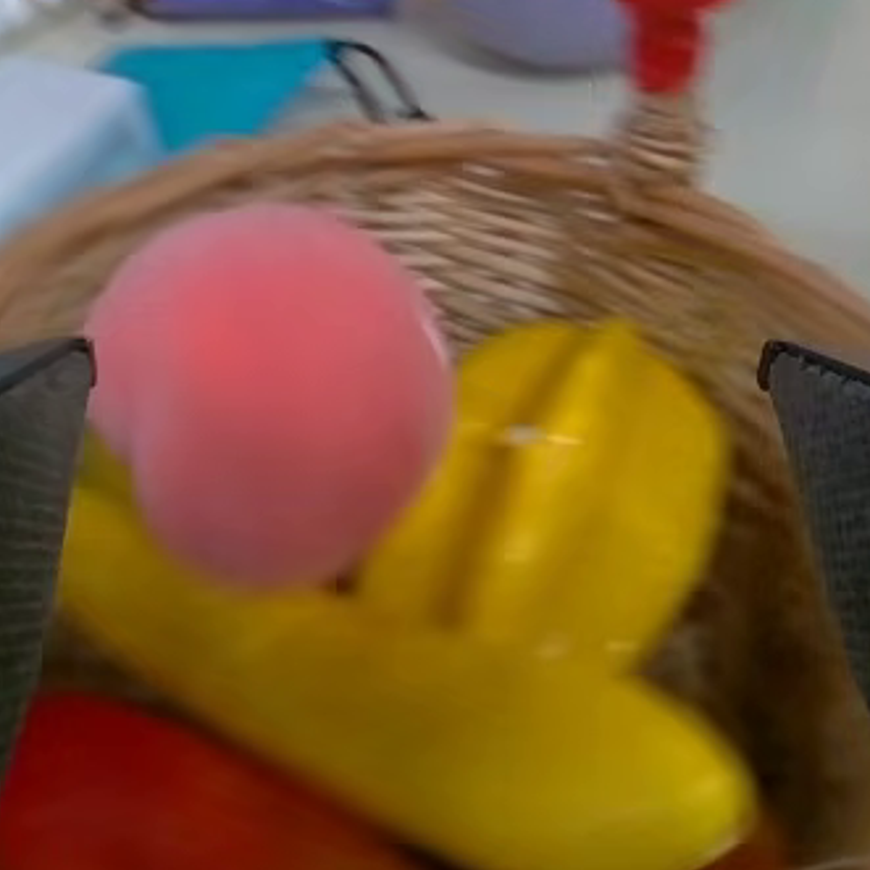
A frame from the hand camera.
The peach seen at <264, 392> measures 6.0 centimetres across.
